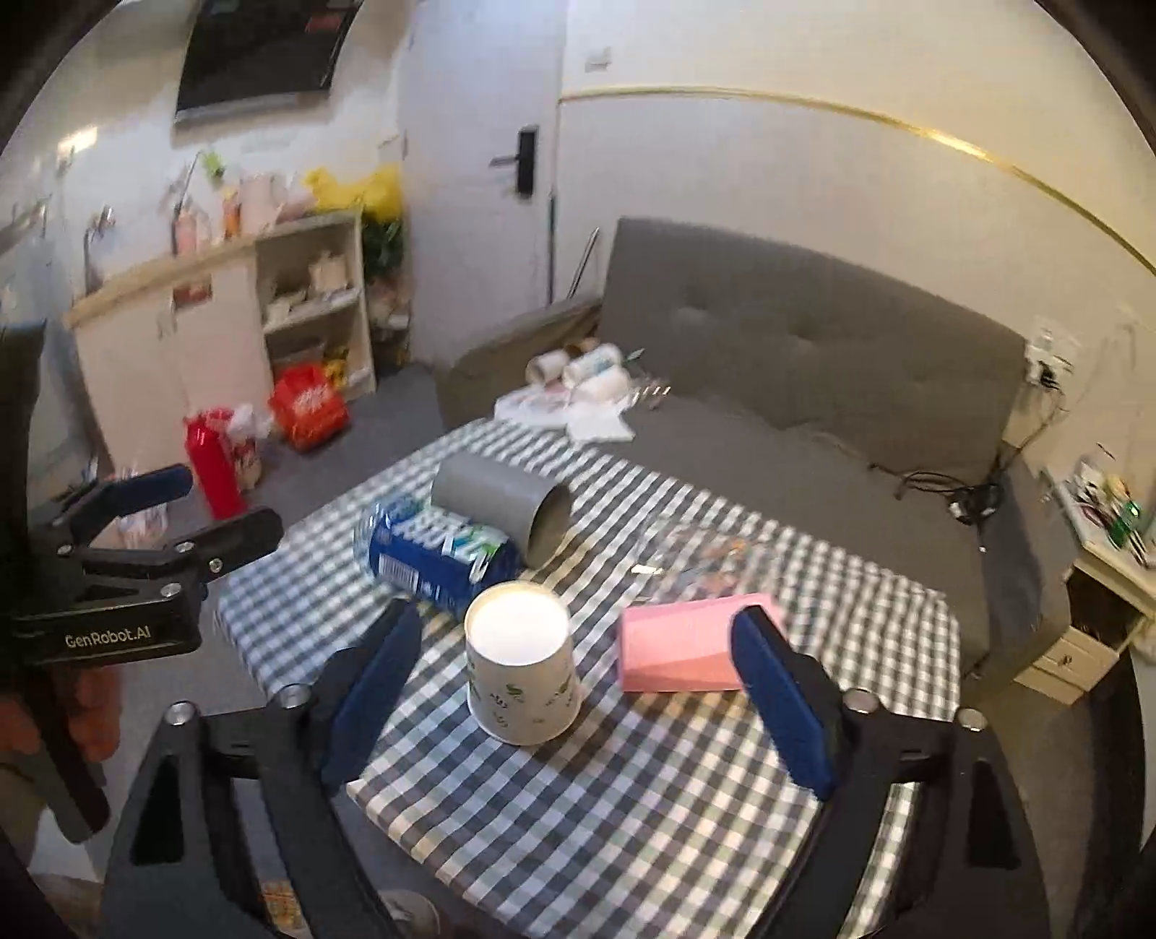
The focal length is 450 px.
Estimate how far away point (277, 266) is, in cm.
132.8
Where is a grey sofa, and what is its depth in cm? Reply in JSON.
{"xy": [795, 376], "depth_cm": 97.8}
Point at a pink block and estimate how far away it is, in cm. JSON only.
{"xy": [687, 642], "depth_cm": 24.1}
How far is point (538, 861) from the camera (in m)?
0.172
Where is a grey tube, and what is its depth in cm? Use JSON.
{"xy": [505, 505], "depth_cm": 32.2}
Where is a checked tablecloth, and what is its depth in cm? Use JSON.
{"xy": [650, 808], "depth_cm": 20.0}
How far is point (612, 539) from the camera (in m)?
0.386
